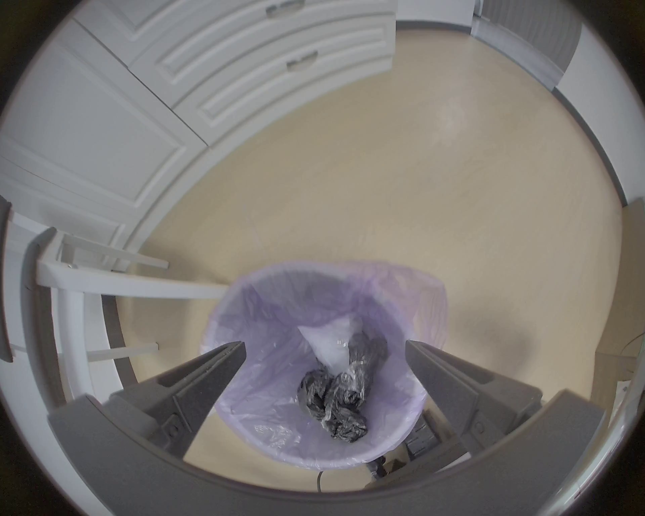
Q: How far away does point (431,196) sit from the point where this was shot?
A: 37.4 cm
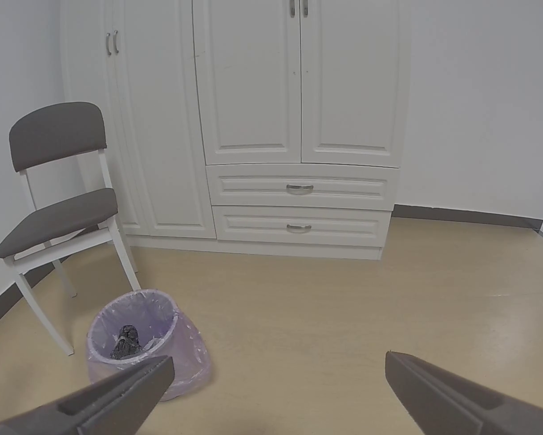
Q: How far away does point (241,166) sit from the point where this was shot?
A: 94.4 cm
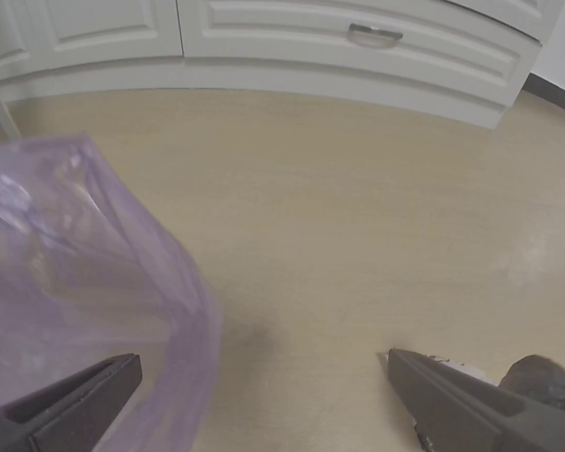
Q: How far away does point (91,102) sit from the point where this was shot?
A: 54.2 cm
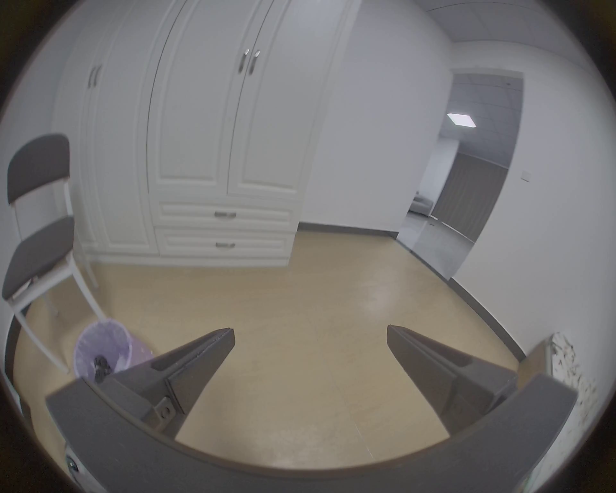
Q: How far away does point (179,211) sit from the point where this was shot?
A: 68.5 cm
